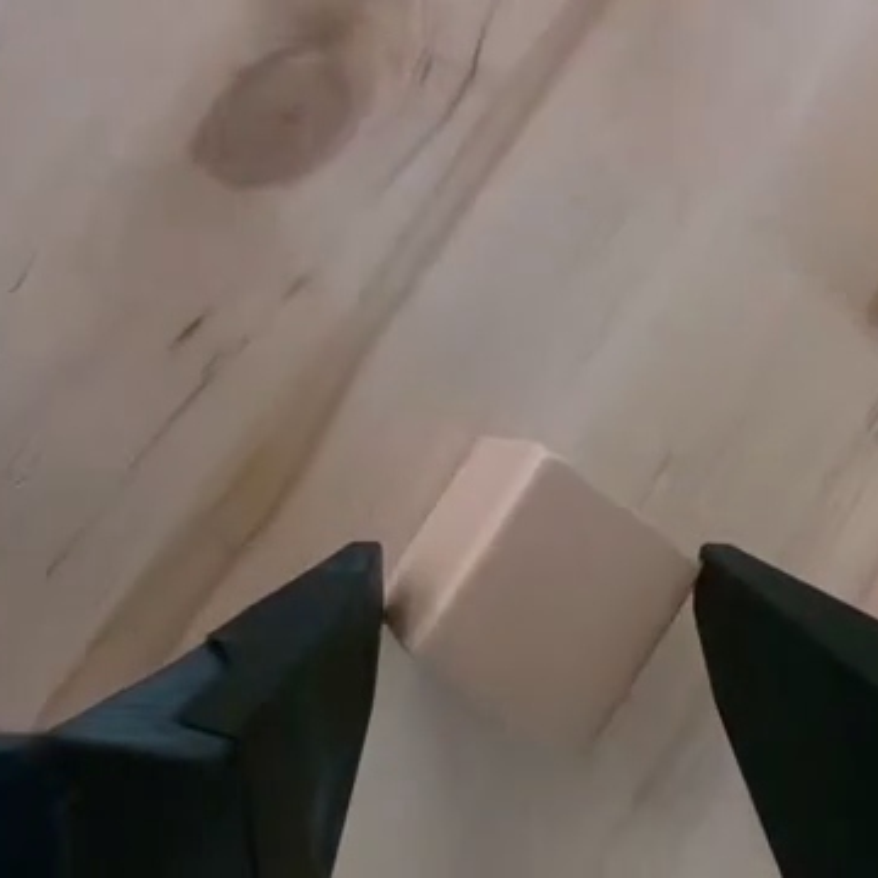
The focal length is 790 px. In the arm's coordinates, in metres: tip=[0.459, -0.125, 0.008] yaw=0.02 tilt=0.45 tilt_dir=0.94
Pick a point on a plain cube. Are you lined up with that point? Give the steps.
Plain cube: at (545, 586)
Going straight down, the gripper lands at: (553, 583)
Error right in the image: about -0.004 m
Error up in the image: about 0.001 m
Image right, in the arm's axes = (cos(yaw), sin(yaw)) = (cos(0.02), sin(0.02)) = (1.000, 0.020)
Image up, in the arm's axes = (-sin(yaw), cos(yaw)) = (-0.020, 1.000)
Move = error right * image right + error up * image up = -0.004 * (1.000, 0.020) + 0.001 * (-0.020, 1.000) = (-0.004, 0.001) m
New position = tip + move = (0.459, -0.125) + (-0.004, 0.001) = (0.455, -0.124) m
Length of the move = sqrt((-0.004)^2 + 0.001^2) = 0.004 m
Lined up (within 0.02 m)? 0.004 < 0.02, so yes
